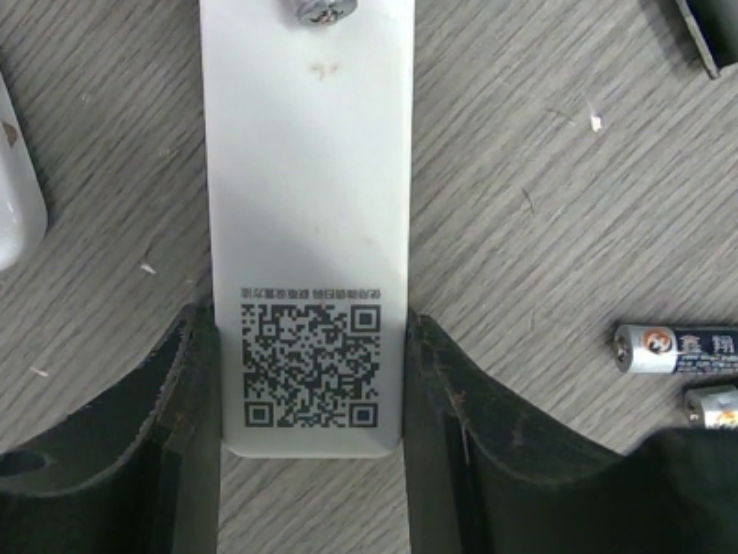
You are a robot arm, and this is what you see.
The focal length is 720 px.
I'm trying to tell which is farther from the camera, the point at x=320, y=87 or the point at x=140, y=131.
=> point at x=140, y=131
Estimate the extra distance from the camera to the point at x=665, y=164 compared with the point at x=265, y=188. (in inches) Round it. Leave out the unit.
=> 1
Does the gap between the lens and the point at x=491, y=255 exceed 3 inches?
=> Yep
Please estimate how far the point at x=140, y=131 lies from the point at x=349, y=529. (in inches) Round it. Leave out the unit.
=> 4
Can you see whether the point at x=349, y=529 or the point at x=682, y=39 is farther from the camera?
=> point at x=349, y=529
What distance is there between the point at x=491, y=255 and the point at x=320, y=87 (inches)? Round it. Leave out the unit.
=> 2
Can you measure the point at x=265, y=188 to the point at x=682, y=39 (inches)? Round it. Leave out the unit.
=> 3
